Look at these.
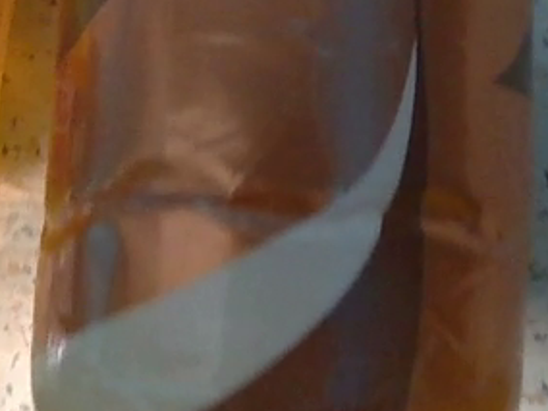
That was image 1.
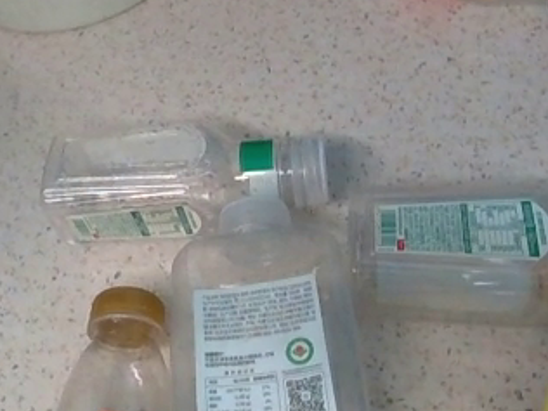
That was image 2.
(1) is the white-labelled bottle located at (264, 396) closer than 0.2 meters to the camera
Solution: no
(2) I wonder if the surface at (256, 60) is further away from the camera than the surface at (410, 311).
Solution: yes
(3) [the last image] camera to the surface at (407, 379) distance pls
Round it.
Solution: 0.35 meters
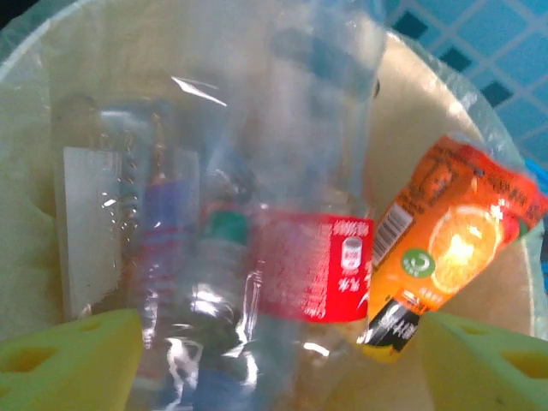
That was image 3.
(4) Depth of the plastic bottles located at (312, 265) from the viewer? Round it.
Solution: 0.14 meters
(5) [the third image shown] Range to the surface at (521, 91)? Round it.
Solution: 0.25 meters
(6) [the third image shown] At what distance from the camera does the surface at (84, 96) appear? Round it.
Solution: 0.16 meters
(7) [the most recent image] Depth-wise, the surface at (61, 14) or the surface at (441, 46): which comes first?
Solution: the surface at (61, 14)
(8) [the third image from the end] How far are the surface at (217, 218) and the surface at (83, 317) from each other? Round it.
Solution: 0.02 meters
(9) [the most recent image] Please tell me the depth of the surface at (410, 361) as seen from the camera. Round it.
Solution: 0.20 meters
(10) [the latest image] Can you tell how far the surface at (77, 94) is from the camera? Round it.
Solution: 0.15 meters
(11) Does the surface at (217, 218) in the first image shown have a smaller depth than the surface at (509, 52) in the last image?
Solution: yes
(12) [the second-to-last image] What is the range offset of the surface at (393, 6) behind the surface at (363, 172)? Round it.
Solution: 0.08 meters
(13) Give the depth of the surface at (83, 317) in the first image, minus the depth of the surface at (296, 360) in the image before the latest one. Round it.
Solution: -0.23 meters
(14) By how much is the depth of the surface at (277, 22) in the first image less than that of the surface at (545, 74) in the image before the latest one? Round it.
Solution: 0.37 meters
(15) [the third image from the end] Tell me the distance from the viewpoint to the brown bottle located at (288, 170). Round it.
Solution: 0.07 meters
